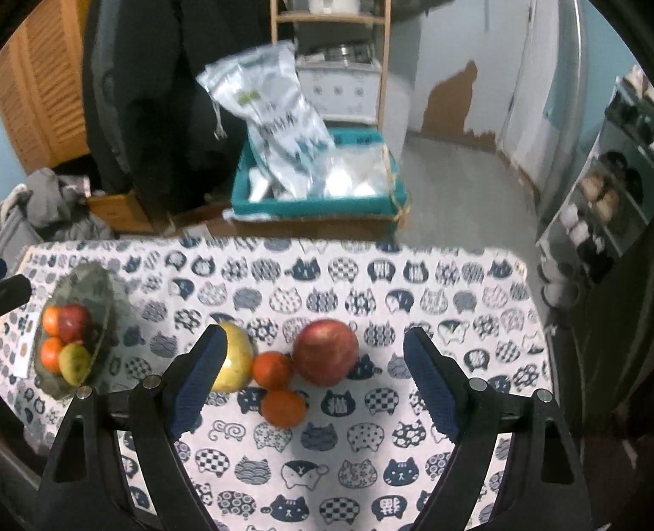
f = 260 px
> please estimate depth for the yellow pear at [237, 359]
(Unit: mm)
242 millimetres.
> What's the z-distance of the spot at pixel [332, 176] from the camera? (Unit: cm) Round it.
51 centimetres.
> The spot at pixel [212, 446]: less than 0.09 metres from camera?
No.
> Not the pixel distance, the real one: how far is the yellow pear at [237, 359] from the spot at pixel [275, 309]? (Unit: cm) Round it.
10 centimetres.
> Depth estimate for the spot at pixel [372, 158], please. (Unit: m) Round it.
0.47 metres.
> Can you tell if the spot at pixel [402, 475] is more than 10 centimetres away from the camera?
Yes.
